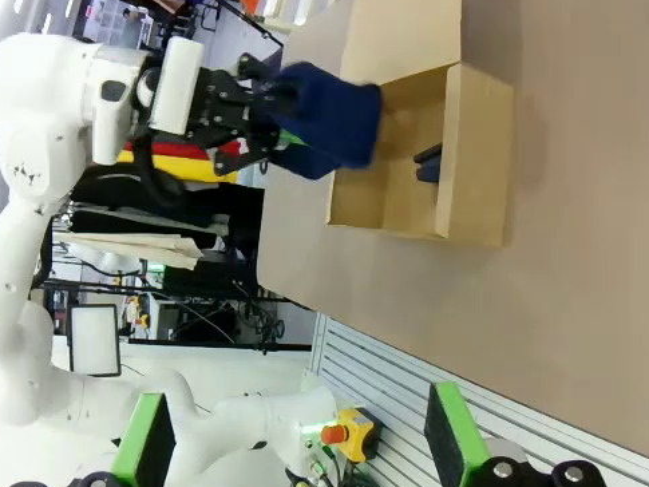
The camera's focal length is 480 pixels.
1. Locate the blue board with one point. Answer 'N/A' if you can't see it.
N/A
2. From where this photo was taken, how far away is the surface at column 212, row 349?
Measured from the camera, the surface at column 212, row 349 is 123.8 centimetres away.
